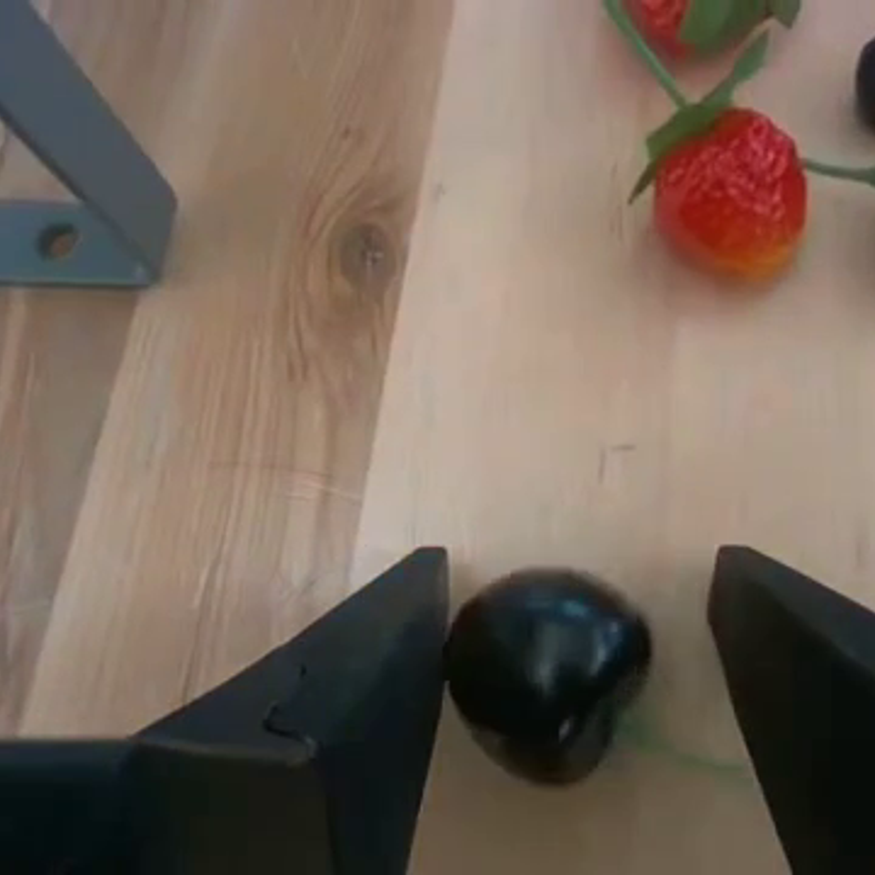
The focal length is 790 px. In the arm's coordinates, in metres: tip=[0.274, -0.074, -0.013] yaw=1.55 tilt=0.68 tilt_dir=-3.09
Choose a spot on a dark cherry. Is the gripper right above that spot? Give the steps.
Dark cherry: at (545, 674)
Going straight down, the gripper lands at: (598, 582)
Error right in the picture ≈ -0.007 m
Error up in the picture ≈ -0.013 m
Picture right, in the arm's axes = (cos(yaw), sin(yaw)) = (cos(1.55), sin(1.55)) = (0.021, 1.000)
Picture up, in the arm's axes = (-sin(yaw), cos(yaw)) = (-1.000, 0.021)
Move = error right × picture right + error up × picture up = -0.007 × (0.021, 1.000) + (-0.013) × (-1.000, 0.021) = (0.013, -0.007) m
Goal = tip + move = (0.274, -0.074) + (0.013, -0.007) = (0.287, -0.081) m
Length of the move = √(0.013² + (-0.007)²) = 0.015 m
Lined up (within 0.02 m)? 0.015 < 0.02, so yes
